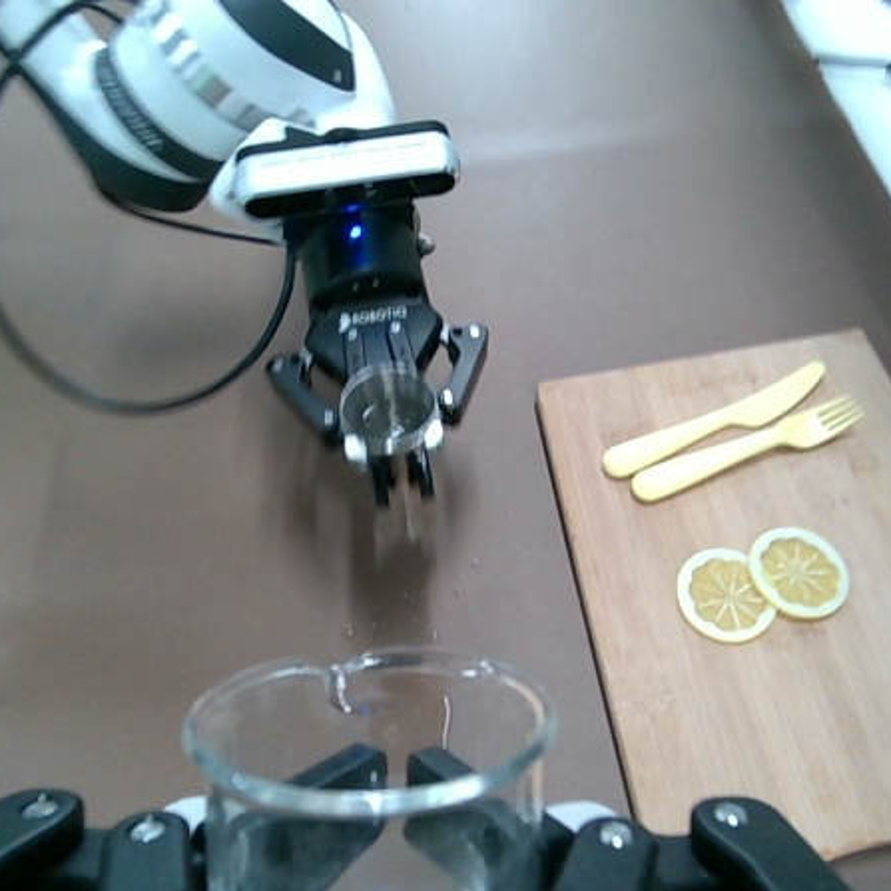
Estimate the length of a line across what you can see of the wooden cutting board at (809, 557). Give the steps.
Real size ~ 32.2 cm
Edge pixels: (761, 347), (876, 844)
Apparent size = sqrt((876 - 761)**2 + (844 - 347)**2) = 510 px
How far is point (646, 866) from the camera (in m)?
0.10
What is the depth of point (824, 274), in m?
0.60
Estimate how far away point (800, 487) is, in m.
0.49
